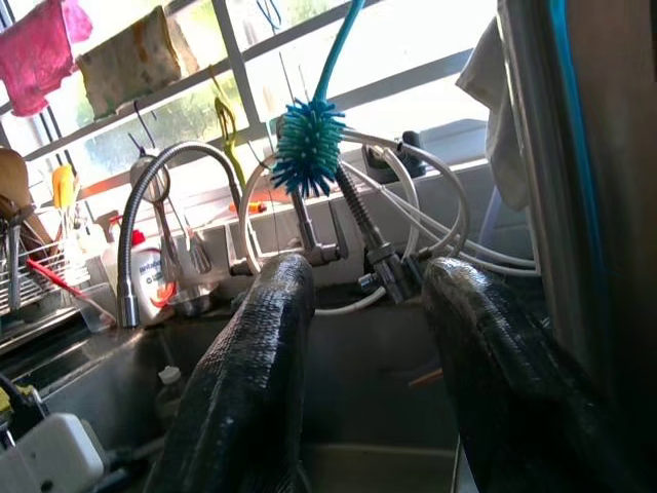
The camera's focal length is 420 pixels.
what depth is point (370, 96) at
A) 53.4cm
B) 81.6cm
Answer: A) 53.4cm
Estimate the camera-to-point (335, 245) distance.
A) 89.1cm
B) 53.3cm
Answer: B) 53.3cm
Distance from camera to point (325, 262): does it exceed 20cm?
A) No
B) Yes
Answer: B) Yes
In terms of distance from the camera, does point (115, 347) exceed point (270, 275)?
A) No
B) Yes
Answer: B) Yes
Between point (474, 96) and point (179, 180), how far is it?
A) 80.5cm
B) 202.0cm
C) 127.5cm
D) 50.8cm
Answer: D) 50.8cm
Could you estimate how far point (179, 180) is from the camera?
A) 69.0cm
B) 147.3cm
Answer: A) 69.0cm
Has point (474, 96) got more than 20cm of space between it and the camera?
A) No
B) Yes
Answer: B) Yes
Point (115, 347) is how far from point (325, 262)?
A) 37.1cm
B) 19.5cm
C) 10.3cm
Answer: A) 37.1cm
